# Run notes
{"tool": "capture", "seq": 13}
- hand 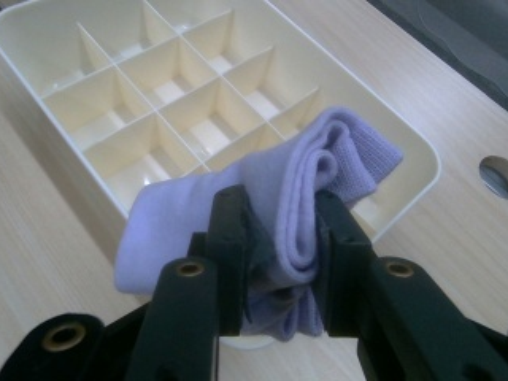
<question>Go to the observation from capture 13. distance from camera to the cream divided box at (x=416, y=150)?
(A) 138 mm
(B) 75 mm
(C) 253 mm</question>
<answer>(C)</answer>
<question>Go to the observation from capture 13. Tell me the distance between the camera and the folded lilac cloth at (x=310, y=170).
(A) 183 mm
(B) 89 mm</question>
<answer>(B)</answer>
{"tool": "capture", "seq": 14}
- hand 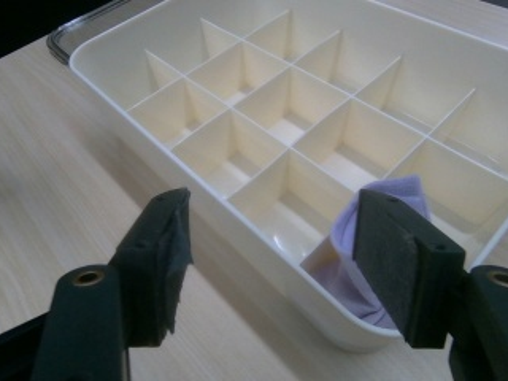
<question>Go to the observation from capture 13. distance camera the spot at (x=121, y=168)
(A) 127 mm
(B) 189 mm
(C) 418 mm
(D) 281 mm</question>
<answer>(D)</answer>
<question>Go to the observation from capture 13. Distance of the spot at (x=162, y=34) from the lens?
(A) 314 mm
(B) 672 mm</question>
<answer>(A)</answer>
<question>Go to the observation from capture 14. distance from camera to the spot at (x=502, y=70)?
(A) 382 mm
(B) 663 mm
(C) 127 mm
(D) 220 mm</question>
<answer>(D)</answer>
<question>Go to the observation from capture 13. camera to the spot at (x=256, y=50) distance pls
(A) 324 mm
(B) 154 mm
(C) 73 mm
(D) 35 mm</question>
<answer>(A)</answer>
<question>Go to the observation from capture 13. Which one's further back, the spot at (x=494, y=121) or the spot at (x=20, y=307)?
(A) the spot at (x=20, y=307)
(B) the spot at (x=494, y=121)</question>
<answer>(B)</answer>
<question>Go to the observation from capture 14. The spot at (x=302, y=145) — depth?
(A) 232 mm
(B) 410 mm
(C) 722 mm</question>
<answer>(A)</answer>
